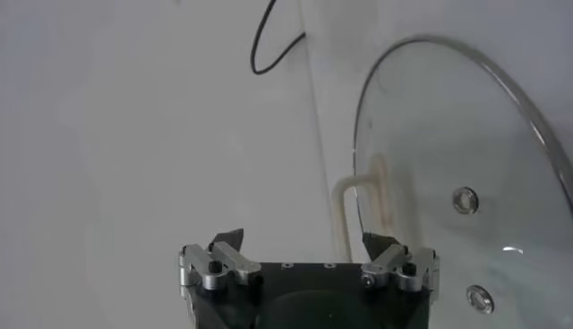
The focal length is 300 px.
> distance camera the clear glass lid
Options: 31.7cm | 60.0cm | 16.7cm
16.7cm
